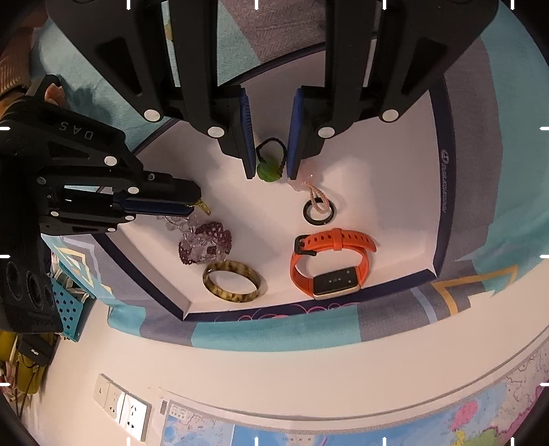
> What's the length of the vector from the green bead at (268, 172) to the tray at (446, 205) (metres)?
0.120 m or so.
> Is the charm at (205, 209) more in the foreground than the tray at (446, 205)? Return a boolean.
False
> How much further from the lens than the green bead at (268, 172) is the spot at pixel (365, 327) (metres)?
By about 0.076 m.
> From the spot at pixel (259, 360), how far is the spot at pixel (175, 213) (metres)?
About 0.222 m apart.
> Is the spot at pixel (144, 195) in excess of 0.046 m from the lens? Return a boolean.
True
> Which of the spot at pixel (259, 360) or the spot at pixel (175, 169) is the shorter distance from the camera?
The spot at pixel (175, 169) is closer.
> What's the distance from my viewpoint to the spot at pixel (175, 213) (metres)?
Its depth is about 0.138 m.
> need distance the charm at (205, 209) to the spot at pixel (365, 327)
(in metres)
Roughly 0.204 m in a straight line.
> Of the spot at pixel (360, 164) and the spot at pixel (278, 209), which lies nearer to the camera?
It looks like the spot at pixel (360, 164) is nearer.
